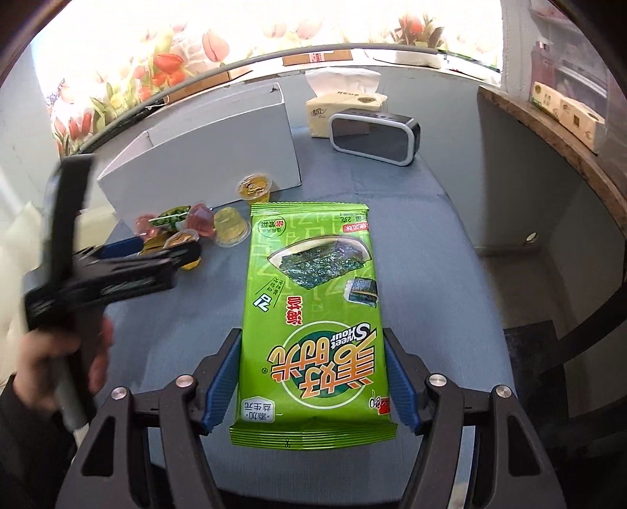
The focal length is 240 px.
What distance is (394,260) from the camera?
0.713ft

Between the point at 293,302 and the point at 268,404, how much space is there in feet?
0.17

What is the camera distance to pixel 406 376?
0.08m

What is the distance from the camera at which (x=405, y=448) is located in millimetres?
123

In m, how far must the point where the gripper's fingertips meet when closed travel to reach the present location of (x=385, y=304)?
0.09

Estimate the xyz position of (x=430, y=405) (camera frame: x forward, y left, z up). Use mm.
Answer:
(65, -41, -46)

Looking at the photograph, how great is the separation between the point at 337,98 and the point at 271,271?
376 millimetres

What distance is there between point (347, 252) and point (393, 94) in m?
0.56

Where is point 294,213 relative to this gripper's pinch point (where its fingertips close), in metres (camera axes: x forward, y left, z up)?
(0.015, 0.011, 0.071)

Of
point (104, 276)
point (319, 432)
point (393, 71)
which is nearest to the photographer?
point (319, 432)

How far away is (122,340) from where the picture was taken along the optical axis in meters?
0.20

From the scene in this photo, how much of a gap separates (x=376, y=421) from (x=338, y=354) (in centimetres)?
3.5

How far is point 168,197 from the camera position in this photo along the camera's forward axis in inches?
11.09

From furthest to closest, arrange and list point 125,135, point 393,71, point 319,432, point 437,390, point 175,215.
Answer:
point 125,135
point 393,71
point 175,215
point 319,432
point 437,390

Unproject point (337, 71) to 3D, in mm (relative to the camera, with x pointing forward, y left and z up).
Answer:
(301, -47, 334)

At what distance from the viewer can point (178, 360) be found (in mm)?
186

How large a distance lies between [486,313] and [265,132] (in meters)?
0.30

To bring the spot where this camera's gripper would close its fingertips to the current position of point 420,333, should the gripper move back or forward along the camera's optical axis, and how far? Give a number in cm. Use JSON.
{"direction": "forward", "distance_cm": 4.3}

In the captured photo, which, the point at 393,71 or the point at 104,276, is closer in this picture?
the point at 104,276

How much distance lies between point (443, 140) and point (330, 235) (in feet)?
2.08

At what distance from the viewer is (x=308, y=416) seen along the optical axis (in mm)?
89

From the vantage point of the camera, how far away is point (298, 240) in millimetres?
134

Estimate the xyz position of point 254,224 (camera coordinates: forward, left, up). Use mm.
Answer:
(141, 33, 28)

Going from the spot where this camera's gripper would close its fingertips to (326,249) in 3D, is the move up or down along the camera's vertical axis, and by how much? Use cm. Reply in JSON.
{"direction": "up", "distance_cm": 4.8}

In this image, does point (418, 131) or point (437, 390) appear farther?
point (418, 131)

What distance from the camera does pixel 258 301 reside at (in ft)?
0.39

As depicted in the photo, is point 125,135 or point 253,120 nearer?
point 253,120
